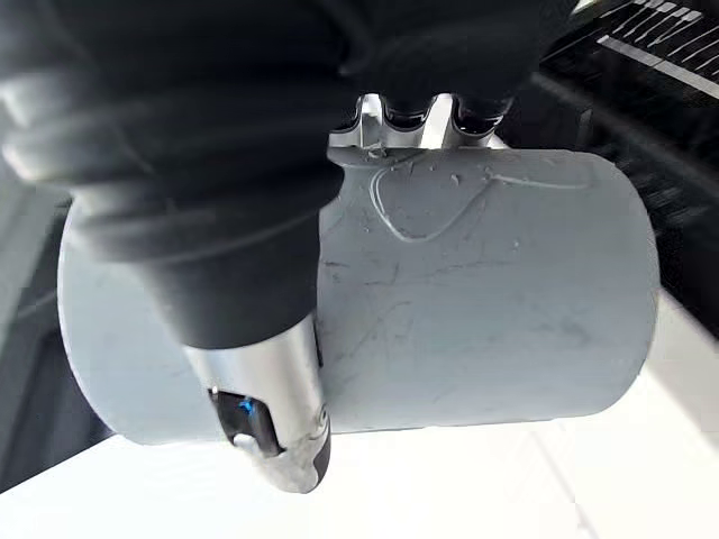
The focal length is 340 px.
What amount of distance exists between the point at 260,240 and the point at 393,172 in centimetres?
5.1

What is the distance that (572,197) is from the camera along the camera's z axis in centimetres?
8.7

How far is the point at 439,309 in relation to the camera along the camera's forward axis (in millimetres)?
84

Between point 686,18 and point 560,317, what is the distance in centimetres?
54.2

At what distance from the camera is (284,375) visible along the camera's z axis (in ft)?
0.230

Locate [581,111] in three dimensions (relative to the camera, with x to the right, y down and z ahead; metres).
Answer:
(0.252, -0.186, 0.366)

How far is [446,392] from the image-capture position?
0.090 metres

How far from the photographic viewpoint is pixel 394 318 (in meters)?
0.085

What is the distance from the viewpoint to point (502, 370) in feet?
0.290

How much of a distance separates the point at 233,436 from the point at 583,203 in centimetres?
10.1

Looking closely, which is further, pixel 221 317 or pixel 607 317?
pixel 607 317

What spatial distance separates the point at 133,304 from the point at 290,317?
0.042m

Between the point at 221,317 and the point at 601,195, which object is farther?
the point at 601,195

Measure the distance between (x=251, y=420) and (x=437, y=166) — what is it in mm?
76

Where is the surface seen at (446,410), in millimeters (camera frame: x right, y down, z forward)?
(27, 35, 93)

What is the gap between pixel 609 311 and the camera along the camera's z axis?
0.085m

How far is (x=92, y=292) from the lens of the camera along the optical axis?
0.261 feet

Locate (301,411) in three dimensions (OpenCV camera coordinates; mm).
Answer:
(-11, 28, 74)

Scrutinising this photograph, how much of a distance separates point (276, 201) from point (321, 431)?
0.187ft

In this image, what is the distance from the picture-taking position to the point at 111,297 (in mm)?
79

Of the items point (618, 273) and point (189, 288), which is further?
point (618, 273)
